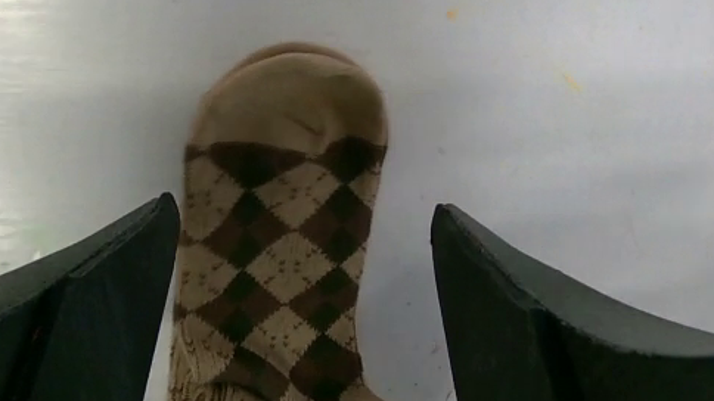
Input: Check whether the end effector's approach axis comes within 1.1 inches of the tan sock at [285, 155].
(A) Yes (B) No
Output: B
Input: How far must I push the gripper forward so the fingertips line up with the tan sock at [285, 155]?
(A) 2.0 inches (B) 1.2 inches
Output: A
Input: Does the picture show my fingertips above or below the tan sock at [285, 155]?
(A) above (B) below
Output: B
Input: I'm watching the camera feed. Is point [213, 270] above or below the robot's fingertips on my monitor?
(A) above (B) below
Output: B
